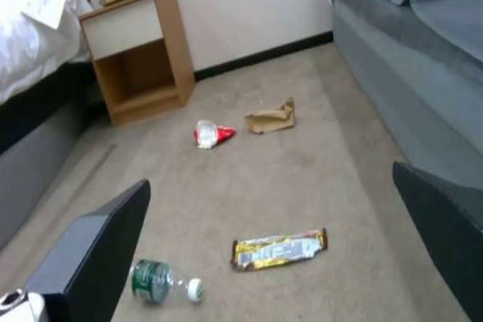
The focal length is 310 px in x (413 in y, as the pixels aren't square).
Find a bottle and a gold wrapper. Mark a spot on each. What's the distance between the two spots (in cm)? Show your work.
Bottle: at (154, 281), depth ≈ 61.1 cm
Gold wrapper: at (276, 250), depth ≈ 65.8 cm
Gap in the image plane ≈ 25.0 cm
Depth gap = 65.8 - 61.1 = 4.7 cm
Straight-line distance = √(gap in the image plane² + depth gap²) = √(25.0² + 4.7²) = 25.4 cm
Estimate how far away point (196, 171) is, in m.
1.012
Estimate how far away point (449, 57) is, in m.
0.450
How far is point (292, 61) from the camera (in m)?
1.639
